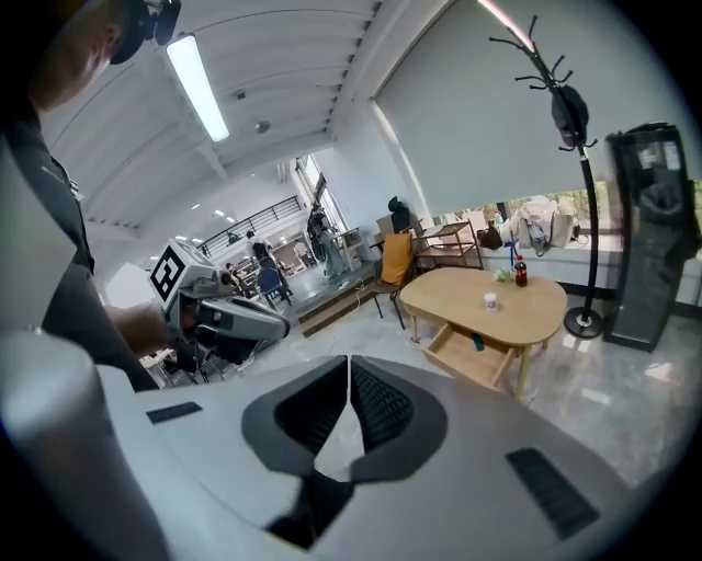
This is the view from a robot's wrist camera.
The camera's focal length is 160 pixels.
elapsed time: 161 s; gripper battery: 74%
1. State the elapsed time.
161 s
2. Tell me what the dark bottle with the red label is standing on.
It is standing on a light wooden tabletop.
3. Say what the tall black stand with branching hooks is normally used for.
Hanging coats and hats
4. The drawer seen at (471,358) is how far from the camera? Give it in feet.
1.9 feet
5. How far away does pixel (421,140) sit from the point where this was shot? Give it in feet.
4.9 feet
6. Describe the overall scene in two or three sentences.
A bright indoor room with a curved white ceiling is seen through a wide fisheye lens, with dark gripper jaws in the foreground. A person on the left wears a dark cap and stands by a handheld device with a black-and-white marker on it. To the right are a light wooden piece of furniture, a black stand and a tall dark cabinet, with more people and equipment in the background.
